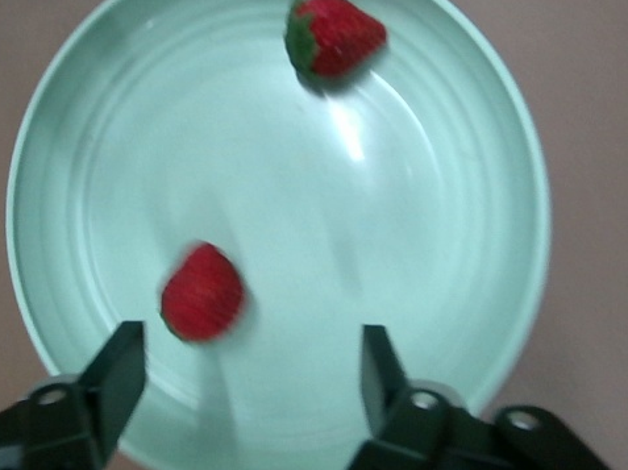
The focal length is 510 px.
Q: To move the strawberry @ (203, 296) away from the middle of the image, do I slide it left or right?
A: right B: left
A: B: left
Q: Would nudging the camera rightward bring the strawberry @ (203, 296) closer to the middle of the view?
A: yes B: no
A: B: no
